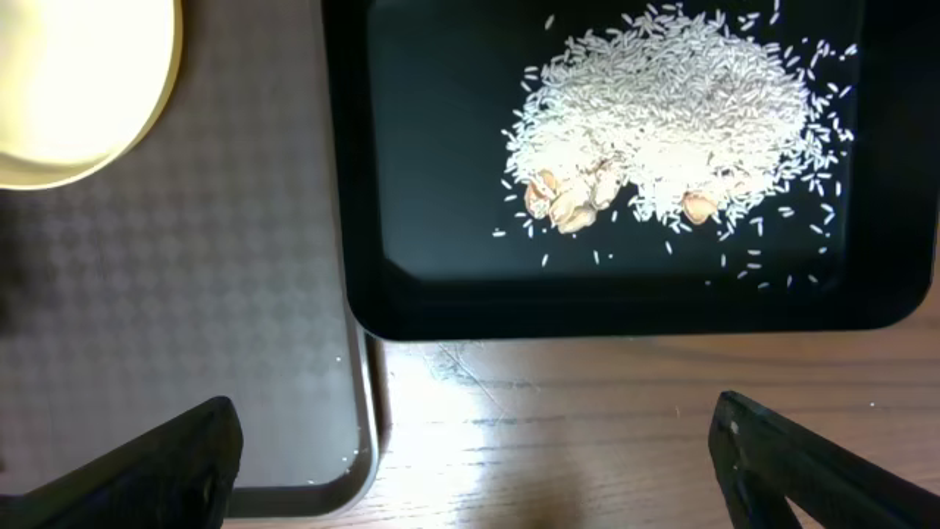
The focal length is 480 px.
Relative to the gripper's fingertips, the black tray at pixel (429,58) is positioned 2 centimetres left, 7 centimetres up and 20 centimetres forward.
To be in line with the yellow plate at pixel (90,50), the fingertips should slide 21 centimetres left.
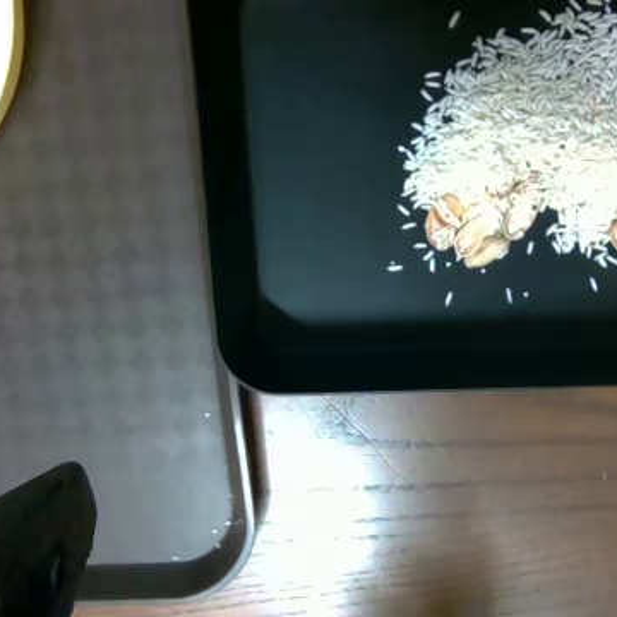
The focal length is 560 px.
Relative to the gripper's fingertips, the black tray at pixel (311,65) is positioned 2 centimetres left, 7 centimetres up and 20 centimetres forward.
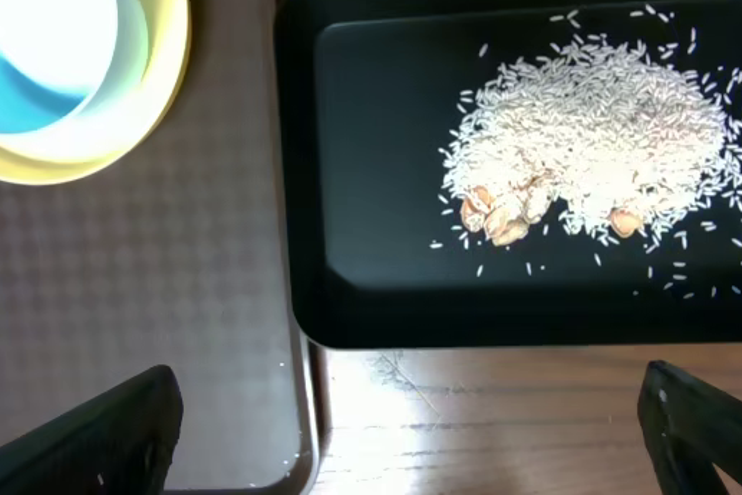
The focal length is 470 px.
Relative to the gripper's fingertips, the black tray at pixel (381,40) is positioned 1 centimetre left, 6 centimetres up and 21 centimetres forward.
